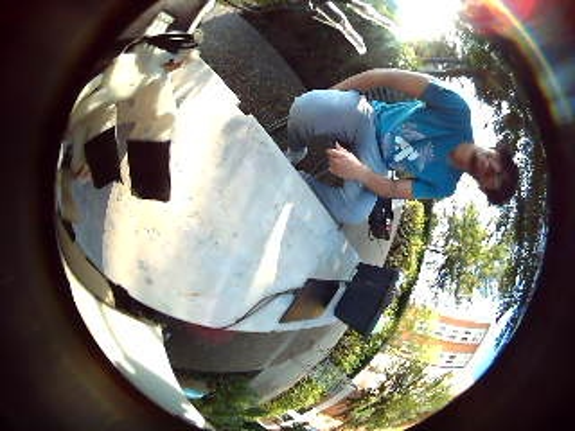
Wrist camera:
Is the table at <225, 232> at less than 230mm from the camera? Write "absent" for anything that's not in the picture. No
